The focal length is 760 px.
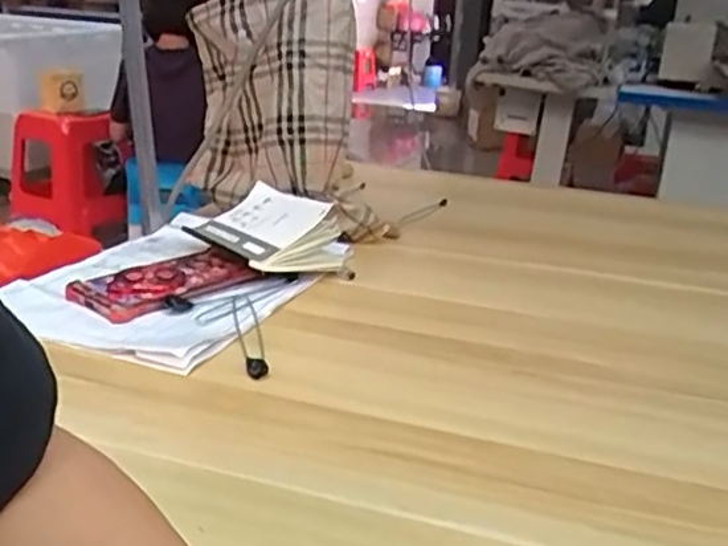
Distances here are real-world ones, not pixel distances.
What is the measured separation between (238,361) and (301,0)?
38.2 cm

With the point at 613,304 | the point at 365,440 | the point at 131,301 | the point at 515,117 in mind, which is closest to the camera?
the point at 365,440

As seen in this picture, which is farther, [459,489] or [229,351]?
[229,351]

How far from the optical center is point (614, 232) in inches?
34.92

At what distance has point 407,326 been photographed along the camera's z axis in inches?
25.02

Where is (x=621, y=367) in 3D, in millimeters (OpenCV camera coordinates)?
(190, 70, 561)

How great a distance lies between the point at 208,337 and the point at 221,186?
302 mm

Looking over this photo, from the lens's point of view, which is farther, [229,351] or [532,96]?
[532,96]

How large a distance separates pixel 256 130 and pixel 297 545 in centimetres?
50.1

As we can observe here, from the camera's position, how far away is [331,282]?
0.695 m

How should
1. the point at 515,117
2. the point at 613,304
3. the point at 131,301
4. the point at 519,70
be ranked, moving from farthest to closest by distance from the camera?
the point at 515,117 → the point at 519,70 → the point at 613,304 → the point at 131,301

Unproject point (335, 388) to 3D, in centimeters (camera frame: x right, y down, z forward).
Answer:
(-1.9, 7.9, 51.8)

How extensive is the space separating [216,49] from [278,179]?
168 millimetres

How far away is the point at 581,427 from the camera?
481 millimetres

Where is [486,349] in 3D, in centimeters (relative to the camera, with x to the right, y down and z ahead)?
(9.6, 5.9, 59.3)

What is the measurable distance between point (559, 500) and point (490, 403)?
10.0 centimetres

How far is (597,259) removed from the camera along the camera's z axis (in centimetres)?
81.7

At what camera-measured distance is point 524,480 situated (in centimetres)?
42.4

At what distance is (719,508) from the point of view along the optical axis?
409 mm

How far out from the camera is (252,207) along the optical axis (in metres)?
0.755

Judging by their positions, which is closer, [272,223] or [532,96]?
[272,223]

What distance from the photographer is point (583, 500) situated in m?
0.411

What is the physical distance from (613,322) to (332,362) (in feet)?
0.844
